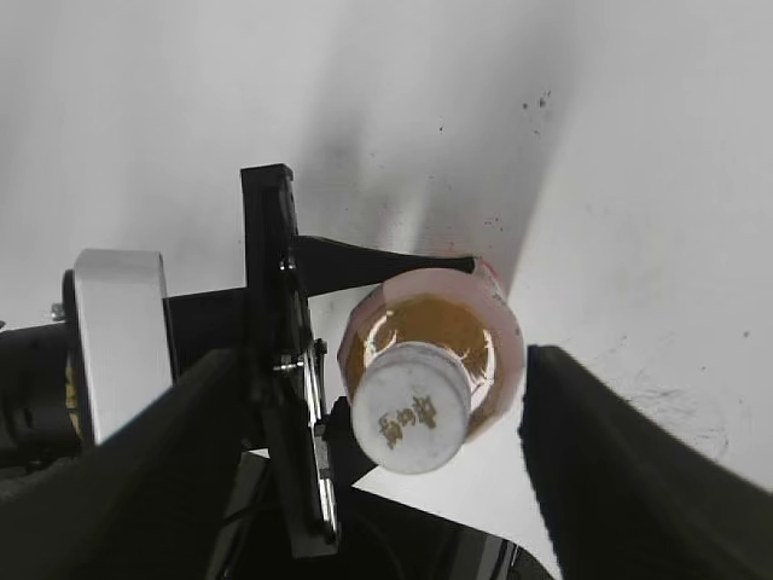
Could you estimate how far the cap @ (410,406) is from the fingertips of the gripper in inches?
~1 in
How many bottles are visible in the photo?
There is one bottle visible.
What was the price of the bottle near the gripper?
The photo cannot show that.
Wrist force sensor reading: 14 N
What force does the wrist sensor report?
The wrist sensor reports a force of 14 N.
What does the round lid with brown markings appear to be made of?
It appears to be plastic.
